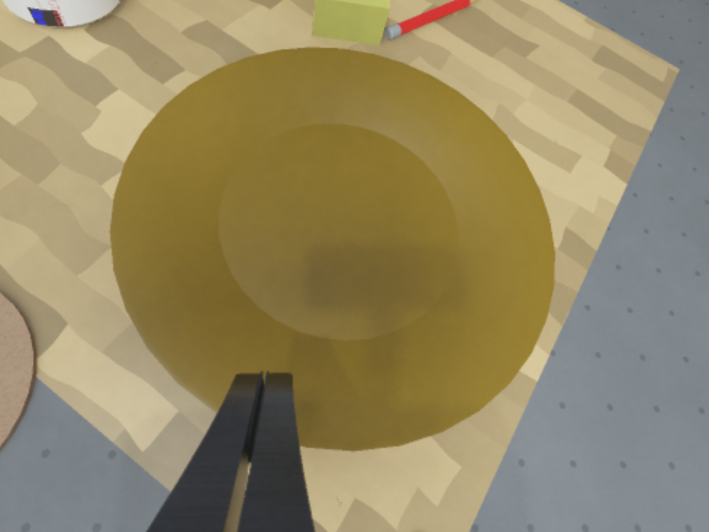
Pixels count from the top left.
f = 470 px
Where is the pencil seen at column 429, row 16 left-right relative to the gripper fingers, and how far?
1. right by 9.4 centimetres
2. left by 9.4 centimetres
1
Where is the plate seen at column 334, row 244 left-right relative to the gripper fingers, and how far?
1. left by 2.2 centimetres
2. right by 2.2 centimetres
2
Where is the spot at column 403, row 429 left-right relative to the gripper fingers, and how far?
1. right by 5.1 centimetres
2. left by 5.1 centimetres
1
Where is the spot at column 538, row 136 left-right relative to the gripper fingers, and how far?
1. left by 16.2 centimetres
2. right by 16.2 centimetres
2
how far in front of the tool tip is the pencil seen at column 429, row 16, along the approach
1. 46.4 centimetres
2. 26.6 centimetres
2
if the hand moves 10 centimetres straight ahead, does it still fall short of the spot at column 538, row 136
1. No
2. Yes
2
